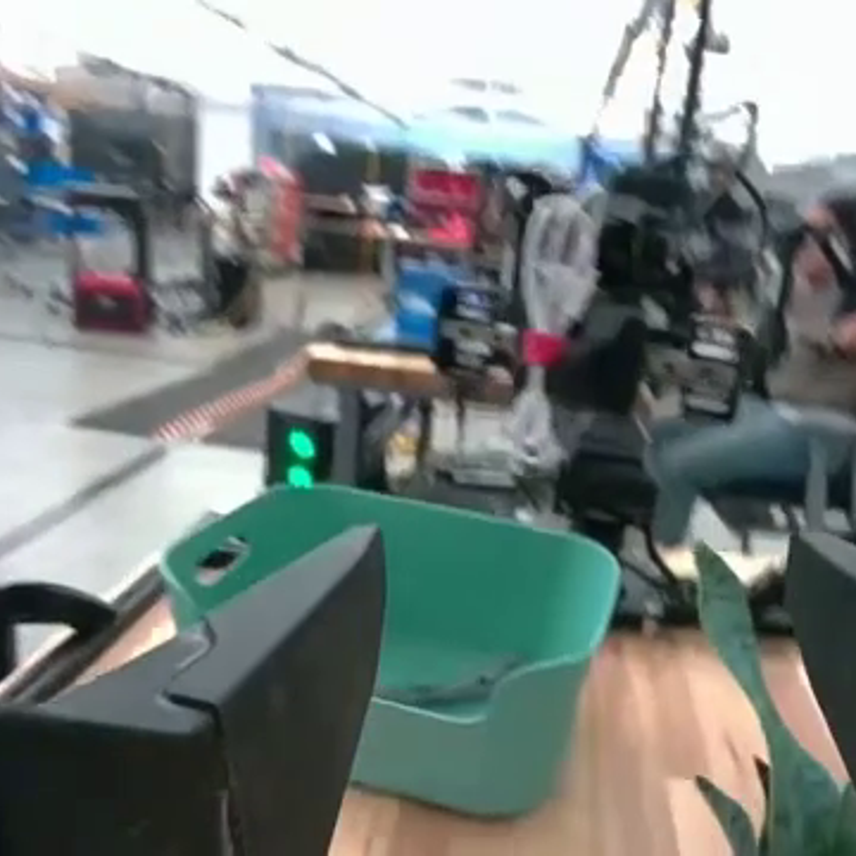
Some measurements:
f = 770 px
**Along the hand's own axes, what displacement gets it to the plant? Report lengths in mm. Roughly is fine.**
right by 81, down by 153, forward by 98

